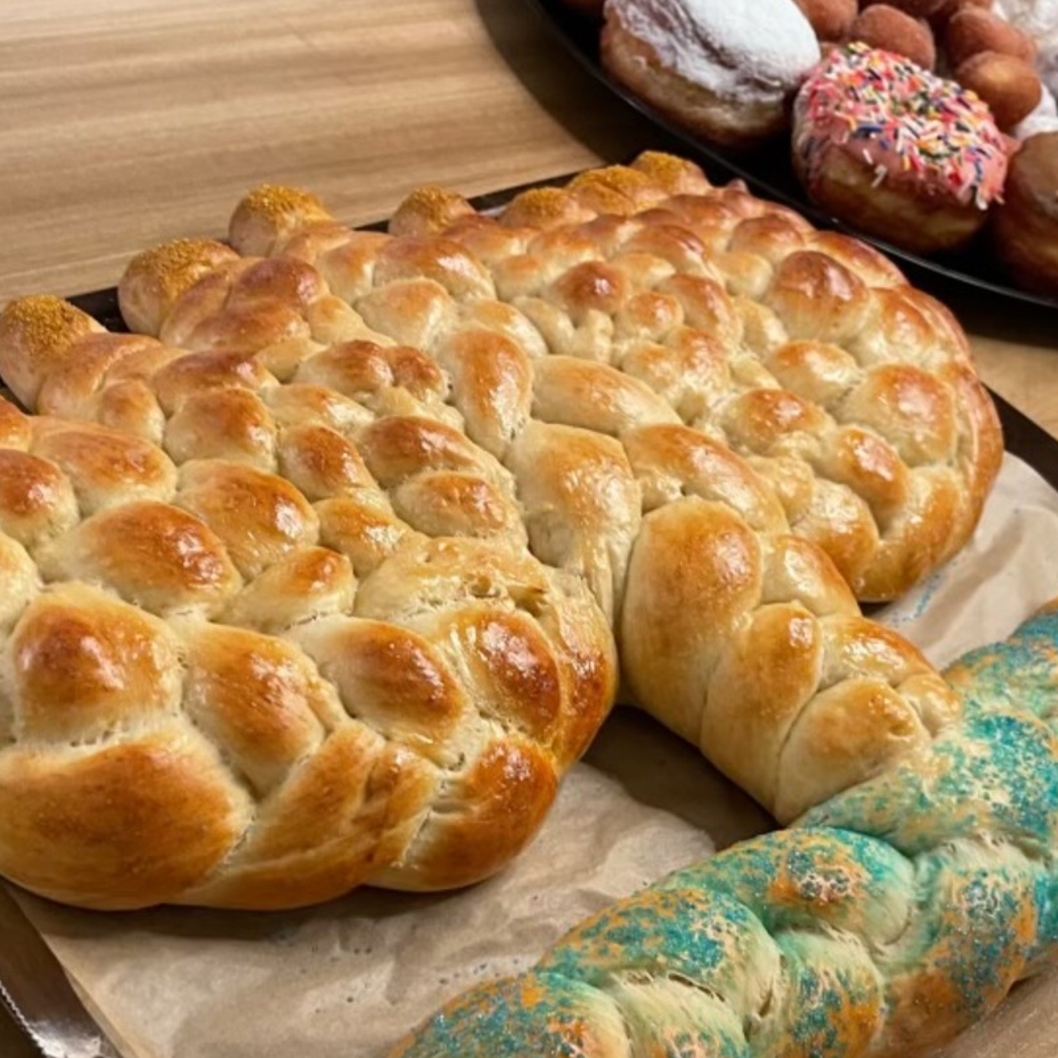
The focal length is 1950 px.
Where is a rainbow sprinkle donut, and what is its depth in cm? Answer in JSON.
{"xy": [897, 149], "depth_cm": 80.9}
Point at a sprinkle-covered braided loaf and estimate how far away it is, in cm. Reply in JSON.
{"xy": [800, 957], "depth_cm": 52.5}
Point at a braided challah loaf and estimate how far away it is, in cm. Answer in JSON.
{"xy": [375, 534], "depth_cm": 55.9}
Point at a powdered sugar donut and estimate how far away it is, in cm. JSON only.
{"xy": [709, 44], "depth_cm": 83.2}
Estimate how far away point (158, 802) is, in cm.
51.0
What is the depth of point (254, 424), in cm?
57.3
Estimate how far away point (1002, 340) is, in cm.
85.4
